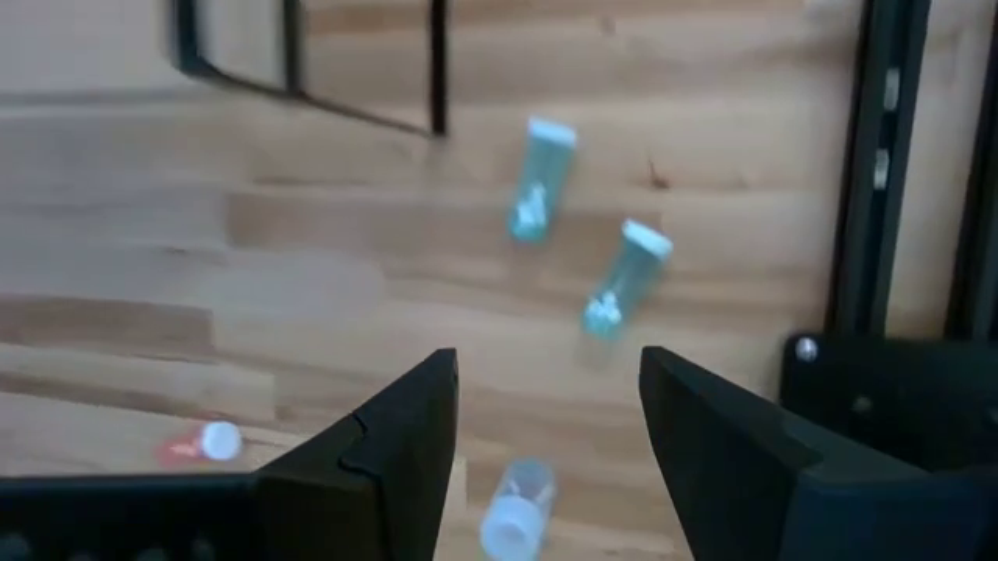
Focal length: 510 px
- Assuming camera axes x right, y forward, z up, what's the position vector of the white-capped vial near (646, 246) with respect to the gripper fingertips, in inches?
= (2.6, 6.9, 1.5)
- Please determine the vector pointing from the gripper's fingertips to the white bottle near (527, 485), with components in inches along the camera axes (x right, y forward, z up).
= (0.0, 8.2, -4.4)
